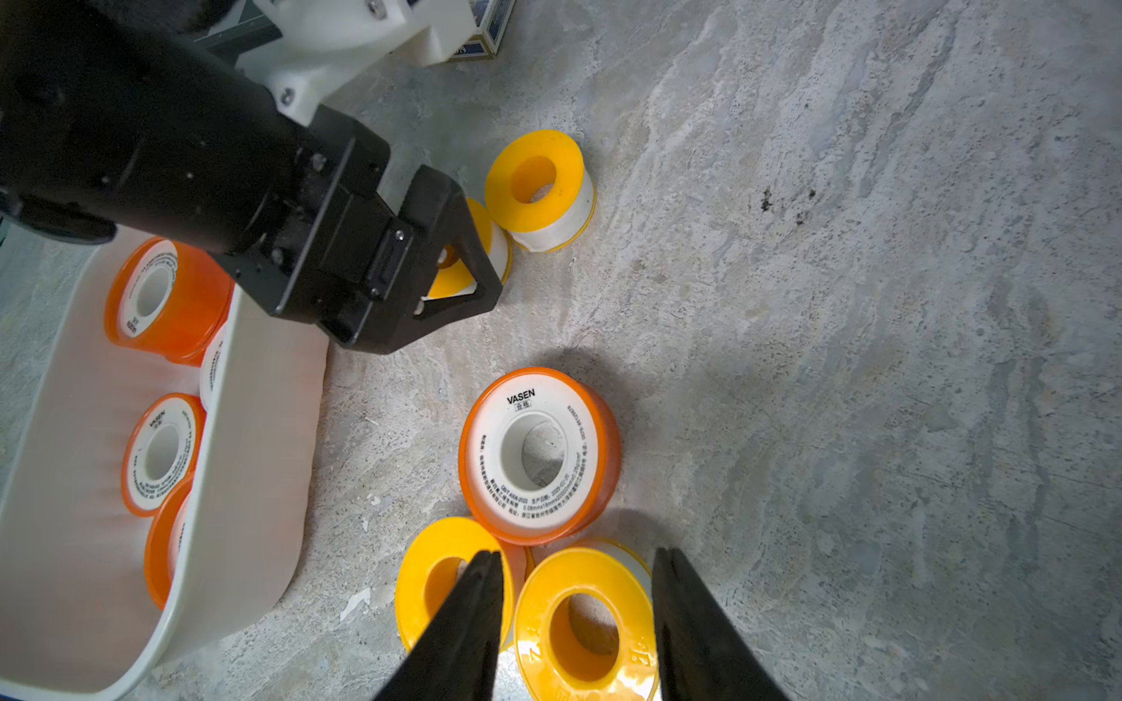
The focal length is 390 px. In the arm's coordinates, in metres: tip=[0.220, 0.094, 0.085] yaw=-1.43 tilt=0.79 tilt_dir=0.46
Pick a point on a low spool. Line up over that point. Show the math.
Low spool: at (594, 568)
Going straight down, the gripper lands at: (627, 526)
Gap right in the picture ≈ -0.010 m
Gap up in the picture ≈ -0.012 m
Picture right, in the arm's axes = (cos(yaw), sin(yaw)) = (cos(-1.43), sin(-1.43)) = (0.140, -0.990)
Picture up, in the arm's axes = (-sin(yaw), cos(yaw)) = (0.990, 0.140)
Move = gap right * picture right + gap up * picture up = -0.010 * (0.140, -0.990) + (-0.012) * (0.990, 0.140) = (-0.013, 0.008) m
Target = tip + move = (0.220, 0.094) + (-0.013, 0.008) = (0.207, 0.102) m
Length of the move = sqrt((-0.013)^2 + 0.008^2) = 0.015 m
Already lined up (within 0.02 m)? 0.015 < 0.02, so yes
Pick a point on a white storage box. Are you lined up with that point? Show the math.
White storage box: at (243, 563)
Going straight down, the gripper lands at: (627, 526)
Gap right in the picture ≈ -0.173 m
Gap up in the picture ≈ -0.019 m
Picture right, in the arm's axes = (cos(yaw), sin(yaw)) = (cos(-1.43), sin(-1.43)) = (0.140, -0.990)
Picture up, in the arm's axes = (-sin(yaw), cos(yaw)) = (0.990, 0.140)
Move = gap right * picture right + gap up * picture up = -0.173 * (0.140, -0.990) + (-0.019) * (0.990, 0.140) = (-0.043, 0.169) m
Target = tip + move = (0.220, 0.094) + (-0.043, 0.169) = (0.177, 0.263) m
Length of the move = sqrt((-0.043)^2 + 0.169^2) = 0.174 m
Lined up (within 0.02 m)? 0.174 >= 0.02, so no
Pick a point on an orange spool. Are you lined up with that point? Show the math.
Orange spool: at (173, 290)
Going straight down, the gripper lands at: (627, 526)
Gap right in the picture ≈ -0.254 m
Gap up in the picture ≈ 0.112 m
Picture right, in the arm's axes = (cos(yaw), sin(yaw)) = (cos(-1.43), sin(-1.43)) = (0.140, -0.990)
Picture up, in the arm's axes = (-sin(yaw), cos(yaw)) = (0.990, 0.140)
Move = gap right * picture right + gap up * picture up = -0.254 * (0.140, -0.990) + 0.112 * (0.990, 0.140) = (0.075, 0.267) m
Target = tip + move = (0.220, 0.094) + (0.075, 0.267) = (0.295, 0.361) m
Length of the move = sqrt(0.075^2 + 0.267^2) = 0.277 m
Lined up (within 0.02 m)? 0.277 >= 0.02, so no
